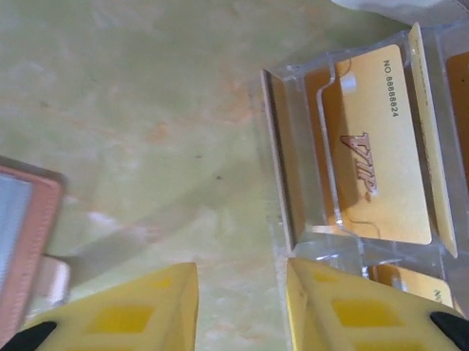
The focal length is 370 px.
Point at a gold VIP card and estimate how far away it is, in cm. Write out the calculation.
Position in the image: (366, 118)
Edge pixels: (354, 57), (385, 238)
Size in the image = √((385 - 354)² + (238 - 57)²) = 184 px
Real size ≈ 8.5 cm
Distance = focal length × real size / size in the image = 370 × 8.5 / 184 = 17.1 cm
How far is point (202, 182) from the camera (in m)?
0.21
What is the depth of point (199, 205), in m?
0.21
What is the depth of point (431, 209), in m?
0.15
